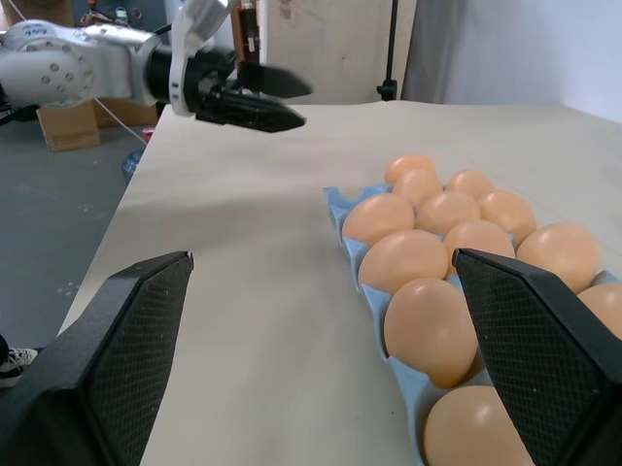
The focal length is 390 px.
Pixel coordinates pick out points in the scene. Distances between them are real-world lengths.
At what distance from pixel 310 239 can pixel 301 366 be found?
0.13 meters

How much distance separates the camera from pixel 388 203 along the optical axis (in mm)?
260

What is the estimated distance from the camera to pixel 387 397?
0.18m

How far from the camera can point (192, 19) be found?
28.2 centimetres

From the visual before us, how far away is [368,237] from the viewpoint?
0.25 m

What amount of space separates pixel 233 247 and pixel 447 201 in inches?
6.33

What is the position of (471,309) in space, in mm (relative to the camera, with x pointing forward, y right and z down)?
(97, 42, 20)

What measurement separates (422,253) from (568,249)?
97mm

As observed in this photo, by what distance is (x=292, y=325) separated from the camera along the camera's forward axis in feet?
0.74

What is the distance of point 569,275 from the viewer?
227mm

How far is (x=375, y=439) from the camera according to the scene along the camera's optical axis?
0.17m

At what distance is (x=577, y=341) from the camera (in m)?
0.06

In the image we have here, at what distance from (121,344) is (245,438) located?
12.5 centimetres

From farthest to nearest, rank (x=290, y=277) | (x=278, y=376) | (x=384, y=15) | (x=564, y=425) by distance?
(x=384, y=15) > (x=290, y=277) > (x=278, y=376) > (x=564, y=425)

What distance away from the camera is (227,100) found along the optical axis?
0.970 feet

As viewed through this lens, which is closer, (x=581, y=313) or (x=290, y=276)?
(x=581, y=313)

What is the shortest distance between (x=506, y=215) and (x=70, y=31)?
1.177 feet

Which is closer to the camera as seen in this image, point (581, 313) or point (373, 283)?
point (581, 313)

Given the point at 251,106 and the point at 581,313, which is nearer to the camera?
the point at 581,313

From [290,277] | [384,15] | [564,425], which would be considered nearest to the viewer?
[564,425]

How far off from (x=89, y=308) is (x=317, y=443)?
13.2 centimetres

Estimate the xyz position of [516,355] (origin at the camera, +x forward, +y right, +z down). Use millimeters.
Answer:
(76, 42, 25)

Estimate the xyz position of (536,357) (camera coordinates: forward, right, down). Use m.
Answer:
(0.070, 0.042, 0.023)
